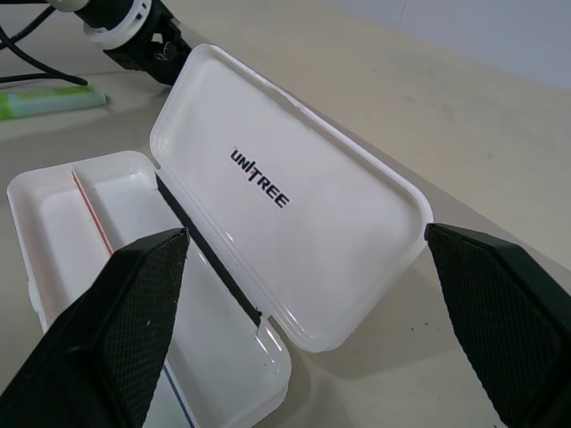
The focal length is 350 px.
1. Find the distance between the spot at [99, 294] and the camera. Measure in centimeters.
roughly 6.2 cm
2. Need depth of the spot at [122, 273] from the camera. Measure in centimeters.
roughly 6.7 cm
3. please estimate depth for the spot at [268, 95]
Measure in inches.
roughly 5.8 in
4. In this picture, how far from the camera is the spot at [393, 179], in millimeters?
roughly 104 mm
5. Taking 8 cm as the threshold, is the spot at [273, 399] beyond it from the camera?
yes
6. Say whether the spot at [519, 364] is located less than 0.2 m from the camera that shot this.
yes
